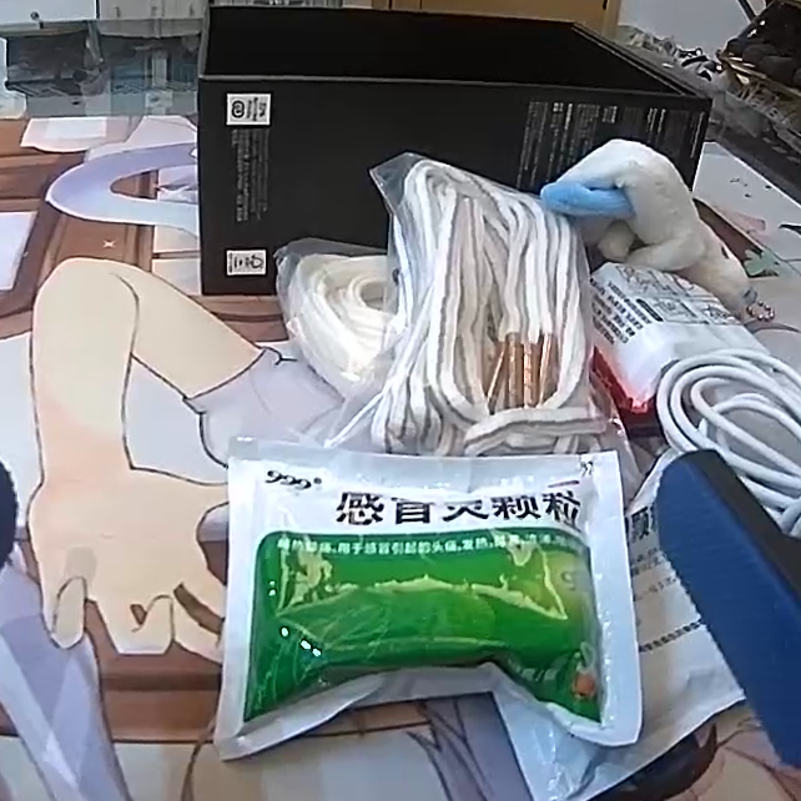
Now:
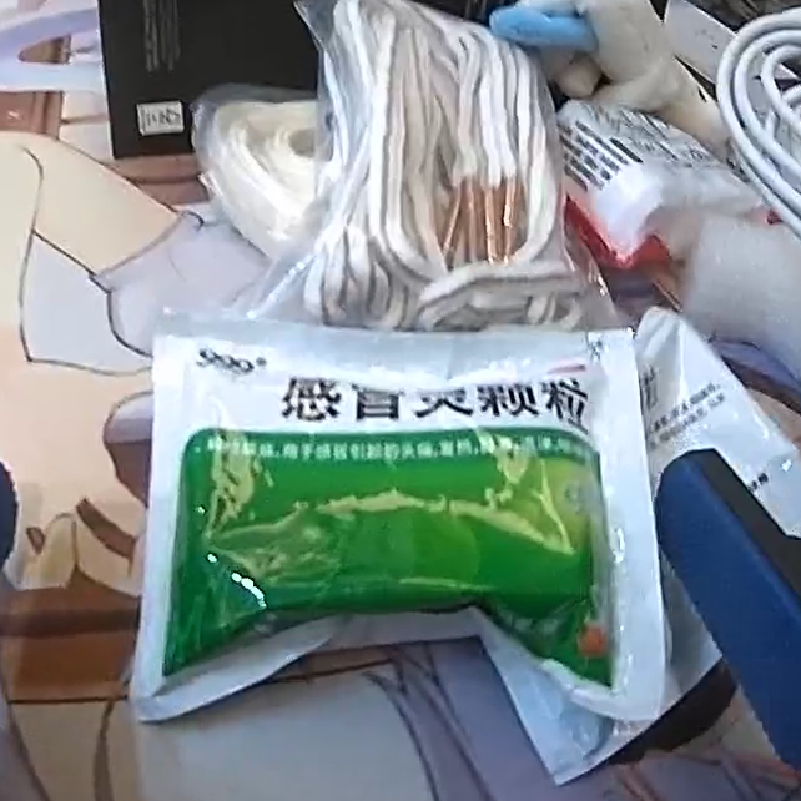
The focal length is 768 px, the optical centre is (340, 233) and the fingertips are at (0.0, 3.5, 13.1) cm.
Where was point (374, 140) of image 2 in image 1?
[435, 301]
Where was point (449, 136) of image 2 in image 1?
[498, 297]
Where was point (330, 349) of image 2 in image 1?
[374, 470]
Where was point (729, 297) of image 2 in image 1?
[728, 437]
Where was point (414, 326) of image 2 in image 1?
[456, 456]
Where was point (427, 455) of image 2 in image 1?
[453, 550]
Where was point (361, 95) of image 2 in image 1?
[424, 260]
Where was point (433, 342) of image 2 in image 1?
[457, 463]
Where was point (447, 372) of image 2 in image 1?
[467, 487]
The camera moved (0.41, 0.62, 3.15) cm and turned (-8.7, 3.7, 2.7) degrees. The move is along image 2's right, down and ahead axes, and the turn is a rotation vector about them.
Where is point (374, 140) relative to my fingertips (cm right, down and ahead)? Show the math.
In image 1: (435, 301)
Lens distortion: small
With the camera's turn undone = (435, 301) rotated by (8.7, -3.7, -2.7) degrees = (385, 181)
Shift in y = 181 − 140 = 41 px
Pixels from centre = 181 − 233 = -52 px
Depth = (focal length × move down − pixels from centre × move ahead) / shift = (768 × 0.62 − (-52) × 3.15) / 41 = (476.16 − (-163.8)) / 41 = 639.96 / 41 = 15.6 cm
Right of the camera = (x − centre x) × depth / focal length = (374 − 340) × 15.6 / 768 = 0.7 cm
Down from the camera = (y − centre y) × depth / focal length = (140 − 233) × 15.6 / 768 = -1.9 cm
Offset = (right, down, depth) − fingertips = (0.7, -1.9, 15.6) − (0.0, 3.5, 13.1) = (0.7, -5.4, 2.5) cm
Would closing now pinch that exact spot? no
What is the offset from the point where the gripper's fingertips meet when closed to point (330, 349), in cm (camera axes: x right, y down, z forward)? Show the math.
In image 1: (374, 470)
Lens distortion: too large to triangulate
Depth by eye ≈ 12.9 cm
Right of the camera = (x − centre x) × depth / focal length = (330 − 340) × 12.9 / 768 = -0.2 cm
Down from the camera = (y − centre y) × depth / focal length = (349 − 233) × 12.9 / 768 = 1.9 cm
Offset = (right, down, depth) − fingertips = (-0.2, 1.9, 12.9) − (0.0, 3.5, 13.1) = (-0.2, -1.6, -0.2) cm
Would closing now pinch that exact spot? maybe
